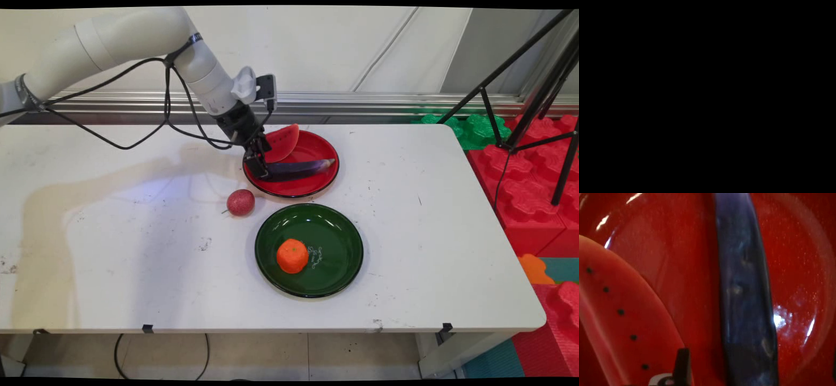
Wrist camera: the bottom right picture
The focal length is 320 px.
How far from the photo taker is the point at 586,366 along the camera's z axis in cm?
23.2

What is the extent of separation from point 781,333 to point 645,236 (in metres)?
0.13

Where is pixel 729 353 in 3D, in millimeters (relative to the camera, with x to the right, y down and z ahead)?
(15, 43, 215)

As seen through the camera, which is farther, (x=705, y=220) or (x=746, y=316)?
(x=705, y=220)

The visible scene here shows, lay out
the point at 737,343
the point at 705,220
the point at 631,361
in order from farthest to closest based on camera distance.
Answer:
the point at 705,220 > the point at 737,343 > the point at 631,361

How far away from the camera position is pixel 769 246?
258mm

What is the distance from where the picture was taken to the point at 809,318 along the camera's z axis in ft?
0.81

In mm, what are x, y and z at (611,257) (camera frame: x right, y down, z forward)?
(-65, -22, 216)

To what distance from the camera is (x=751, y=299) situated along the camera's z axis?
21.7 cm

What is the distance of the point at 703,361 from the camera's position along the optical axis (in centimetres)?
24.5

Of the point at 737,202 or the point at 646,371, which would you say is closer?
the point at 646,371

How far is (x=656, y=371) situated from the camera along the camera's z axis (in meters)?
0.19

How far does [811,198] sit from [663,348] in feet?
0.51

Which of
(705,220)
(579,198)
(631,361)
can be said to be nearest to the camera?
(631,361)

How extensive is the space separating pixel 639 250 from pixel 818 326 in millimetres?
152

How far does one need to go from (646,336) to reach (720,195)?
4.44 inches

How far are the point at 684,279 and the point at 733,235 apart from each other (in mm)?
56

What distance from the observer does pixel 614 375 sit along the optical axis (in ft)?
0.57

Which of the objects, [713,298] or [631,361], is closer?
[631,361]

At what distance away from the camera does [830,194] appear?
0.780 feet

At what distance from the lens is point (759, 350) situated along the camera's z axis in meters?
0.21

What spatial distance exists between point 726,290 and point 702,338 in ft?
0.16

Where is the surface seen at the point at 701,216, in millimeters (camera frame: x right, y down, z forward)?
(-5, -60, 266)
